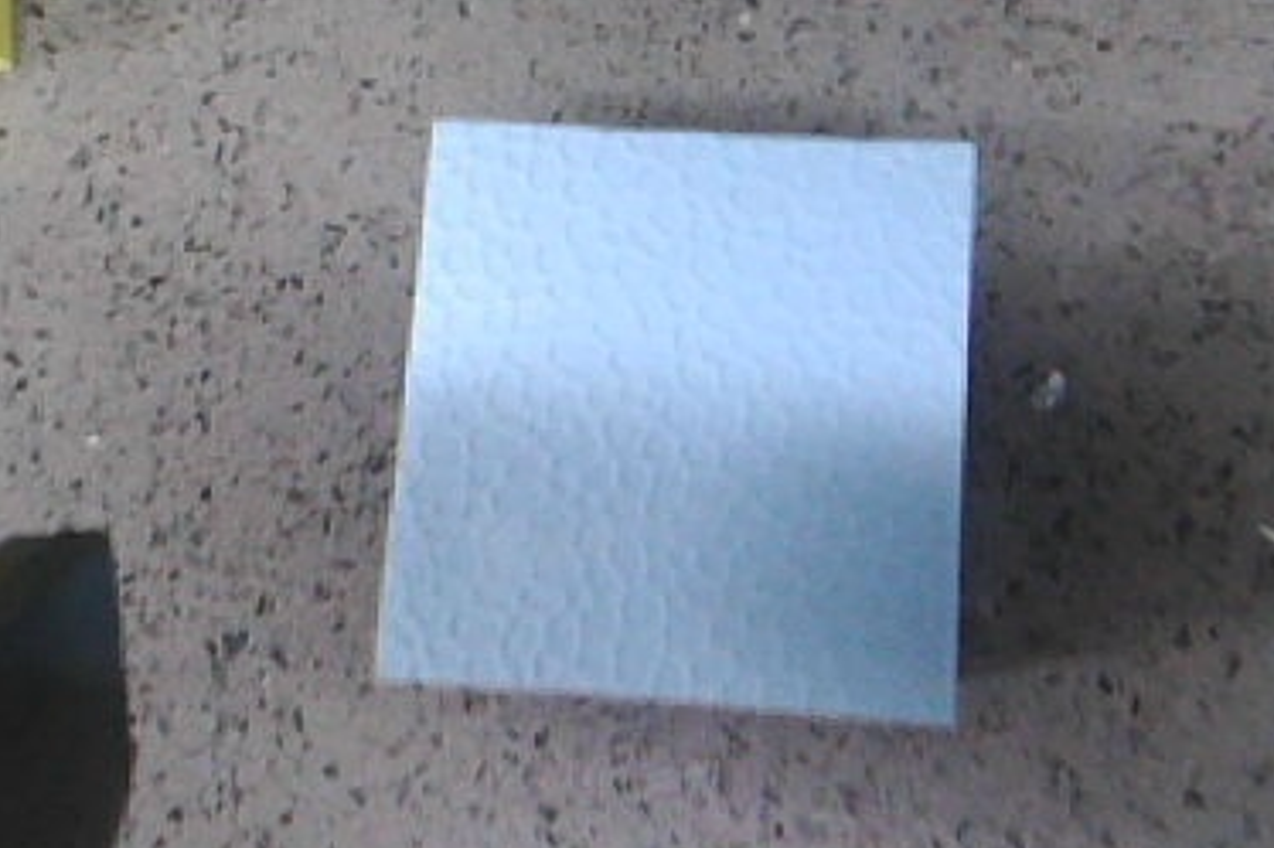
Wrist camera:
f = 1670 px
Find the distance between the blue block and the camera. Measure in inches. Number only.
6.9
What's the minimum gripper opening that fits around the blue block? Measure in inches. Number only.
2.3
